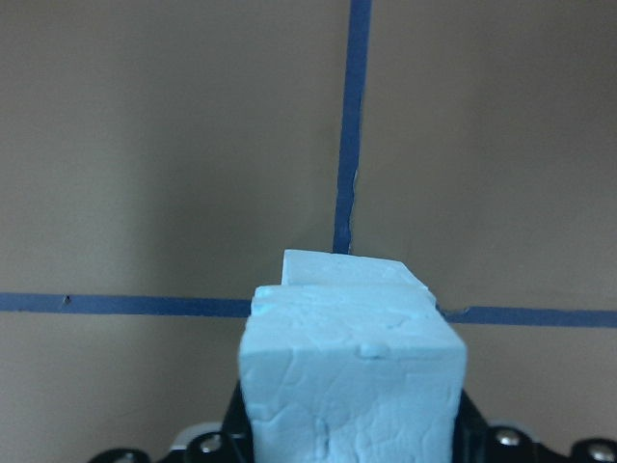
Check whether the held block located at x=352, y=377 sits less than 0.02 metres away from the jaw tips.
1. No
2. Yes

1

